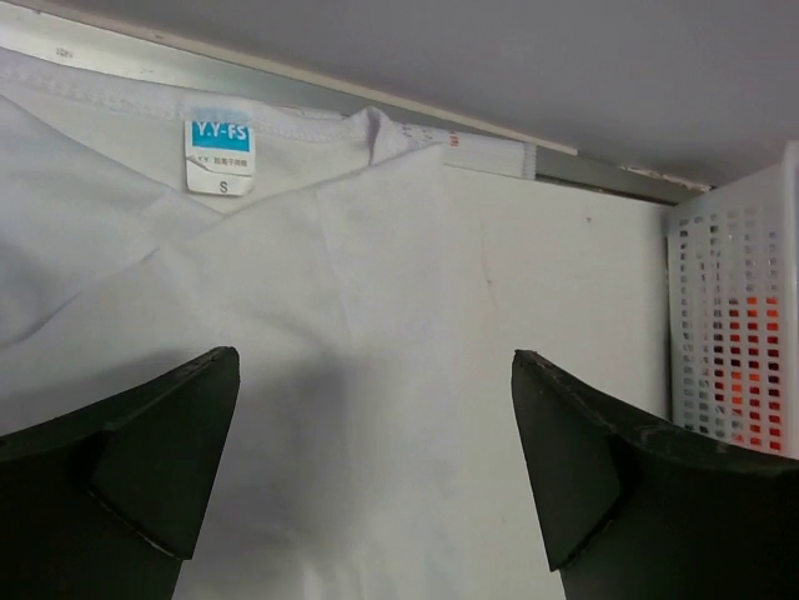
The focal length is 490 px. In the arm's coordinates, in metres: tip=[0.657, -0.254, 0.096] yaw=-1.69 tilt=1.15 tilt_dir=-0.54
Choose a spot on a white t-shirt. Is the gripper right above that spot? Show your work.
White t-shirt: pixel (312, 274)
Where the gripper would land: (271, 357)
Error right in the image ≈ 0.016 m
Error up in the image ≈ 0.035 m
Image right, in the arm's axes = (cos(yaw), sin(yaw)) = (cos(-1.69), sin(-1.69)) = (-0.119, -0.993)
Image up, in the arm's axes = (-sin(yaw), cos(yaw)) = (0.993, -0.119)
Move = error right · image right + error up · image up = 0.016 · (-0.119, -0.993) + 0.035 · (0.993, -0.119) = (0.033, -0.020) m
Target = tip + move = (0.657, -0.254) + (0.033, -0.020) = (0.690, -0.274) m
Length of the move = √(0.033² + (-0.020)²) = 0.039 m
Lined up (within 0.02 m)? 0.039 ≥ 0.02, so no
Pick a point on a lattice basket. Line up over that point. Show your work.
Lattice basket: pixel (730, 236)
Where the gripper would land: (271, 357)
Error right in the image ≈ 0.382 m
Error up in the image ≈ 0.099 m
Image right, in the arm's axes = (cos(yaw), sin(yaw)) = (cos(-1.69), sin(-1.69)) = (-0.119, -0.993)
Image up, in the arm's axes = (-sin(yaw), cos(yaw)) = (0.993, -0.119)
Move = error right · image right + error up · image up = 0.382 · (-0.119, -0.993) + 0.099 · (0.993, -0.119) = (0.053, -0.391) m
Target = tip + move = (0.657, -0.254) + (0.053, -0.391) = (0.710, -0.645) m
Length of the move = √(0.053² + (-0.391)²) = 0.395 m
Lined up to begin with (within 0.02 m)? 0.395 ≥ 0.02, so no
